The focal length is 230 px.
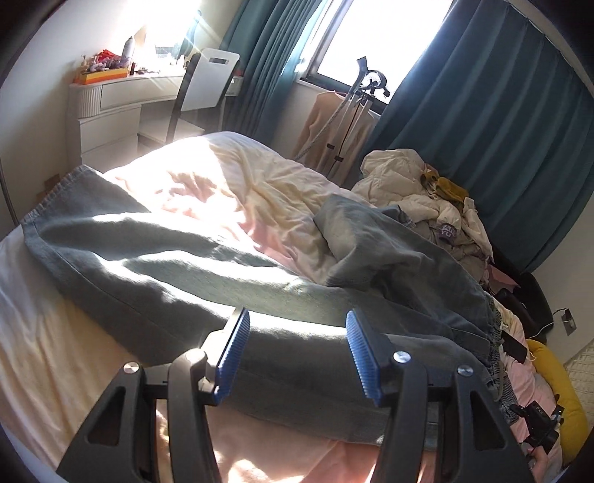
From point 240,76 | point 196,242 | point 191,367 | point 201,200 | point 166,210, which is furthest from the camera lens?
point 240,76

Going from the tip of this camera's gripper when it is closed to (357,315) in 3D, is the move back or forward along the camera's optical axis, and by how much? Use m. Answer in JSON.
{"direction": "back", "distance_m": 0.022}

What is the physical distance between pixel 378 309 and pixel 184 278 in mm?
278

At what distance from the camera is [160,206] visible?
0.313m

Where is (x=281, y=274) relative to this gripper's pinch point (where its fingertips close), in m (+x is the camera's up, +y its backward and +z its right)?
(0.006, -0.171, -0.019)

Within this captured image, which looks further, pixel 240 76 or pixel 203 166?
pixel 240 76

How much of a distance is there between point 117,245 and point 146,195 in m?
0.124

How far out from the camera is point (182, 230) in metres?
0.275

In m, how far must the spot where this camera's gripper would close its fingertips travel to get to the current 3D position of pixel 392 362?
0.068

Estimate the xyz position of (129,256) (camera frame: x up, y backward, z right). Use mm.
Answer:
(-5, -228, -208)

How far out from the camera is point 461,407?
46 mm

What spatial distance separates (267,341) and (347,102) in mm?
1338

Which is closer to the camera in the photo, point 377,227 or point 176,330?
point 176,330

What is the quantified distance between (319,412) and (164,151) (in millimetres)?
540

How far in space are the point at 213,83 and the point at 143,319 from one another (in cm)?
116.0

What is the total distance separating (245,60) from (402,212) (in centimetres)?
159.5

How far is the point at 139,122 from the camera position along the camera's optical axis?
773 millimetres

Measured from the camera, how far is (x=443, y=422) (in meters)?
0.052

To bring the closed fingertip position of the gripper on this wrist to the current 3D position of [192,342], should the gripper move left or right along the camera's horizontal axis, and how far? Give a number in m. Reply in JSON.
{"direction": "left", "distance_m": 0.100}

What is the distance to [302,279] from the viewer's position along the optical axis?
0.998ft

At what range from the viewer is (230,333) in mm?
95

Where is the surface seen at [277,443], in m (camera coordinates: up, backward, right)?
(-0.189, -0.168, -0.019)

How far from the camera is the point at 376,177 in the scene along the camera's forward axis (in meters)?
0.975

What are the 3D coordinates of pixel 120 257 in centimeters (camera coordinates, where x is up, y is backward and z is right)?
(-0.6, -22.1, -21.9)

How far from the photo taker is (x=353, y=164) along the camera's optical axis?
1343 mm

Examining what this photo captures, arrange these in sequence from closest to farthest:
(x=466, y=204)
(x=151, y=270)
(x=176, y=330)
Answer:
(x=176, y=330), (x=151, y=270), (x=466, y=204)

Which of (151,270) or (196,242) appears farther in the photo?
(196,242)
